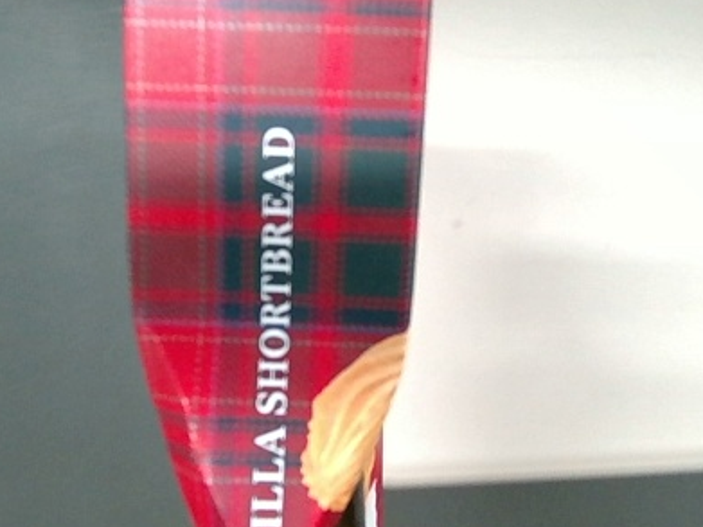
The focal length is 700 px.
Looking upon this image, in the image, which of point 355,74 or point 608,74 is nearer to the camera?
point 355,74

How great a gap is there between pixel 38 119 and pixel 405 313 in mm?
302

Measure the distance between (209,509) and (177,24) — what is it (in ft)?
0.23

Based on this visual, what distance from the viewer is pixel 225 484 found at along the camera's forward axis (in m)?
0.10

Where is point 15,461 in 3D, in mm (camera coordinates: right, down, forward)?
(-182, 107, 373)

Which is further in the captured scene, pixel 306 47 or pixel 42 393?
pixel 42 393

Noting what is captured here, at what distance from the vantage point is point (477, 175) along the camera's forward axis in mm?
359

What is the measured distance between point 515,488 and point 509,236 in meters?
0.14

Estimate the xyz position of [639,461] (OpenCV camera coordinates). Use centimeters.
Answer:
(16.1, 11.0, 38.8)

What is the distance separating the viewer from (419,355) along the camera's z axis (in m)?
0.37

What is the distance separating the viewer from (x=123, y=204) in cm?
35.4

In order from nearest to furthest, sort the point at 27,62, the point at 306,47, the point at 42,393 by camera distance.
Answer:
the point at 306,47, the point at 27,62, the point at 42,393

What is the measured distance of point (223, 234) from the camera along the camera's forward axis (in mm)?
100

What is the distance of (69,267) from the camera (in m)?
0.36

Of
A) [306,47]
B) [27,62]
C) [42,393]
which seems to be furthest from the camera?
[42,393]

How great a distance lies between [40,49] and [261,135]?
292mm

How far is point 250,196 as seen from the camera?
0.10m

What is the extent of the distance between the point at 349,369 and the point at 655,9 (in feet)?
1.06

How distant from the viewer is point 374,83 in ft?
0.33

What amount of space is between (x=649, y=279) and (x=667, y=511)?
5.38 inches

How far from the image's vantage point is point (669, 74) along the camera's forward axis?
1.165 feet

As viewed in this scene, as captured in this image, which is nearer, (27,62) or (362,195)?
(362,195)

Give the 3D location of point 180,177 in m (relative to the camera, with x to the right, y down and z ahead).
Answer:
(-0.024, -0.012, 0.099)
